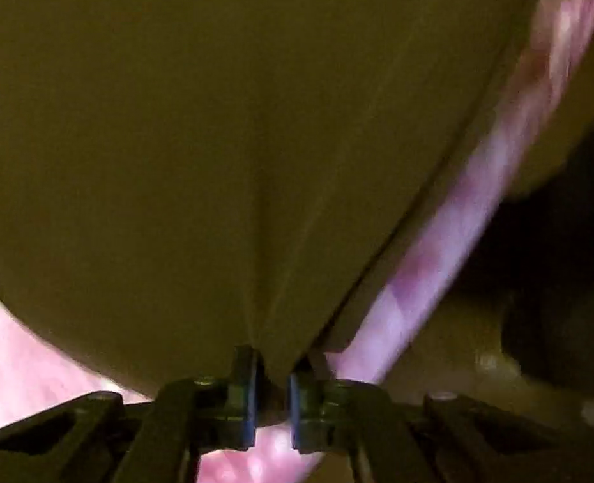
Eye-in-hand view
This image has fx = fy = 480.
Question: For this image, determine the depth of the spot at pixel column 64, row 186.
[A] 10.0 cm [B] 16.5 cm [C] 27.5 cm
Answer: C

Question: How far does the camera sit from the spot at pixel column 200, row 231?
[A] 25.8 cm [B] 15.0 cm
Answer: A

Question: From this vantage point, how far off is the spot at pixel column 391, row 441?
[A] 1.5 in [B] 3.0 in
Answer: B

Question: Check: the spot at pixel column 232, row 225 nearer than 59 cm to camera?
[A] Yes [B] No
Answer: A

